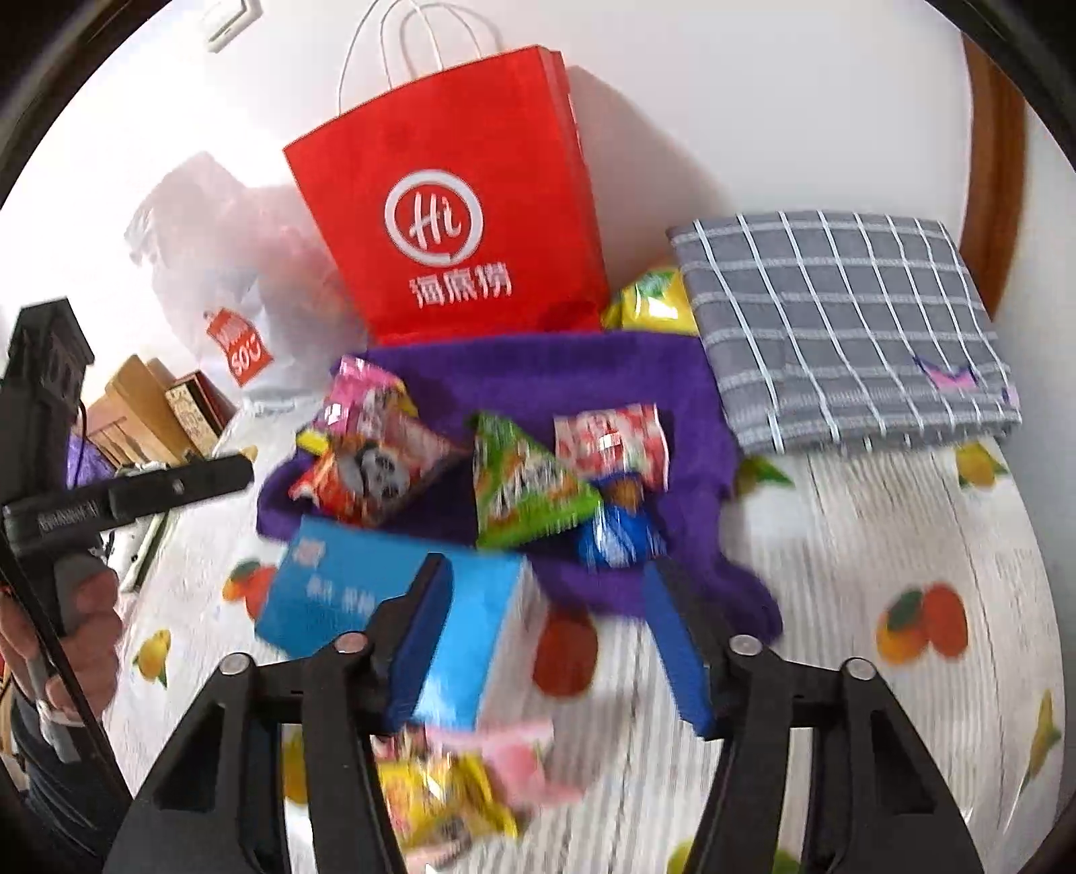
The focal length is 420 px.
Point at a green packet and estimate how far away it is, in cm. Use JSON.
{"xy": [528, 496], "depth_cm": 22.7}
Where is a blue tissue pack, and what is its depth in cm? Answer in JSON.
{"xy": [334, 575], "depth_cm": 19.5}
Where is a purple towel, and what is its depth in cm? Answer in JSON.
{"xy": [536, 377], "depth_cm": 35.1}
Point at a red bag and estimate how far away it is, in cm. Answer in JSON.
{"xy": [450, 202], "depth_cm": 26.2}
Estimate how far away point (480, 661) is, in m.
0.16
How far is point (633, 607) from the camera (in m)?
0.20
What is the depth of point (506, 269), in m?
0.30
